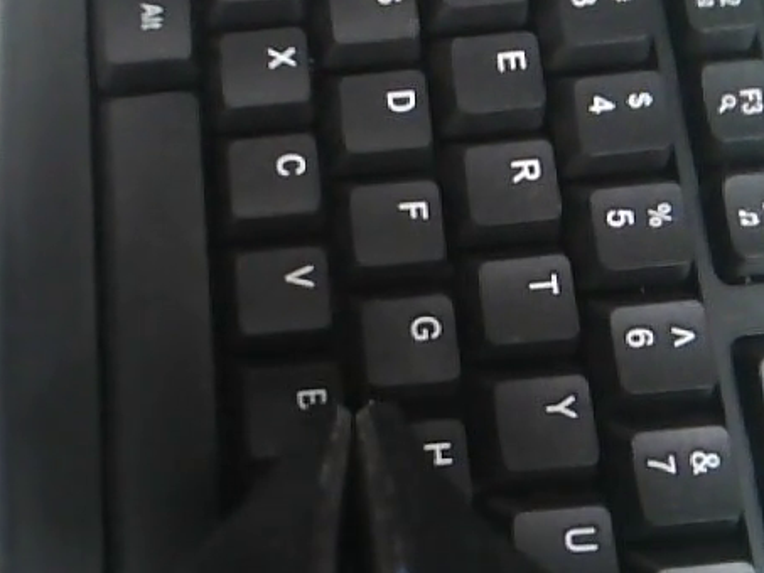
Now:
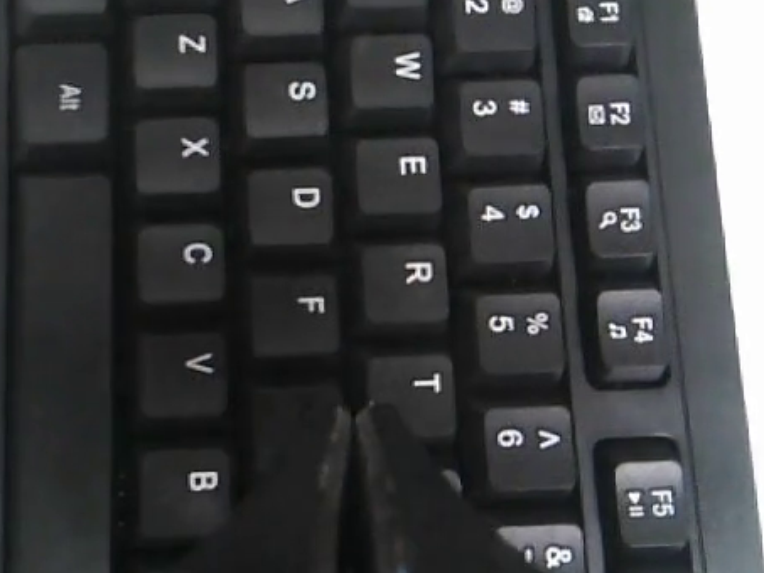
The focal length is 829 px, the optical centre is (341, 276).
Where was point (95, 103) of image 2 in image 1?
[178, 22]
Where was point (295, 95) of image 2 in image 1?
out of view
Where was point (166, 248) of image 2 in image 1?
[259, 161]
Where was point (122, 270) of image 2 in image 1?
[214, 188]
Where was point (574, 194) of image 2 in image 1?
[686, 82]
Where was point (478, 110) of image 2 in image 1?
[577, 1]
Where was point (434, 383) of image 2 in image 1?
[552, 285]
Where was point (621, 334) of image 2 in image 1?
[752, 221]
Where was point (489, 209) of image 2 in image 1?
[598, 102]
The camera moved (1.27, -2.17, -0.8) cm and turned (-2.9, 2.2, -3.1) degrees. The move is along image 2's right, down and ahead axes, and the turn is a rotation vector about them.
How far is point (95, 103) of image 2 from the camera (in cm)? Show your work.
In image 1: (178, 22)
Lens distortion: small
Corrected for the turn = (178, 22) rotated by (2.9, -2.2, 3.1) degrees = (157, -37)
Disparity in y = -37 - 103 = -140 px
Pixels from centre = -37 - 276 = -313 px
Depth = (focal length * move down - pixels from centre * move ahead) / disparity = (829 * (-2.17) - (-313) * (-0.8)) / (-140) = (-1798.93 - 250.4) / (-140) = -2049.33 / (-140) = 14.6 cm
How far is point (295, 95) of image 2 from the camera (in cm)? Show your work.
In image 1: out of view, so can't triangulate
Depth ≈ 14.7 cm
